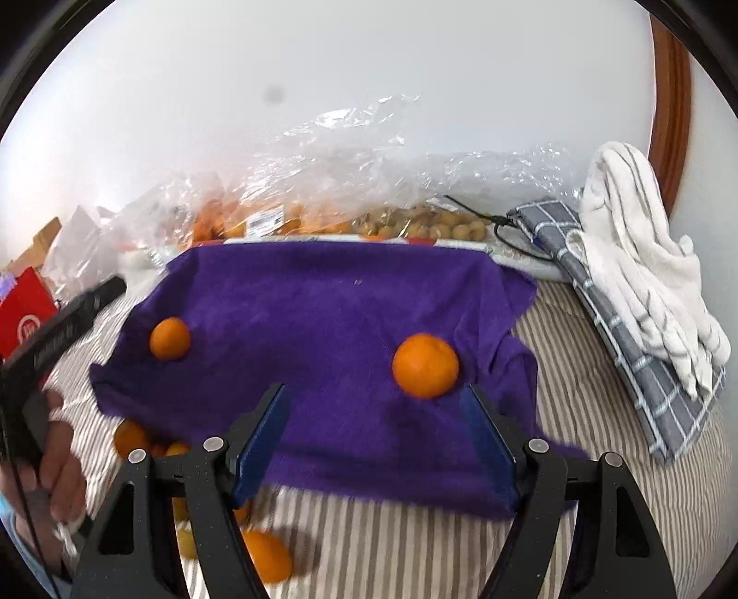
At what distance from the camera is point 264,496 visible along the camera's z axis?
0.142m

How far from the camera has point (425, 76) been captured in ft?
0.894

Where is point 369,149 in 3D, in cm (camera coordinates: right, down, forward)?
(-0.7, -19.6, 29.9)

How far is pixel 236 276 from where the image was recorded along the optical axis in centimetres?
27.9

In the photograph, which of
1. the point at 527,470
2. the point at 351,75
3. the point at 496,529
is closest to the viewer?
the point at 527,470

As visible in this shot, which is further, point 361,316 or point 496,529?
point 361,316

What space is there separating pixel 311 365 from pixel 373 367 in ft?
0.154

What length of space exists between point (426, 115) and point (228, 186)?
294 millimetres

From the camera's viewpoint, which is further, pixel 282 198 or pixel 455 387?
pixel 282 198

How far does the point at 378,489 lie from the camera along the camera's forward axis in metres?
0.124

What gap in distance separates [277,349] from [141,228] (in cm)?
34.0

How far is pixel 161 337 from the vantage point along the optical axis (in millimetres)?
196

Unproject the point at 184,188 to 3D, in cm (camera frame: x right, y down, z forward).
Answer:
(-28.1, -18.5, 32.2)

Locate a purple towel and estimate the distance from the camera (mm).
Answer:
(322, 314), 246 mm

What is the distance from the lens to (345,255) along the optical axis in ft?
0.880

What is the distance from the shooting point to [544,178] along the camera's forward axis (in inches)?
9.06

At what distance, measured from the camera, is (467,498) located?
0.116 meters

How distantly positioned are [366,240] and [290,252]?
0.077 m
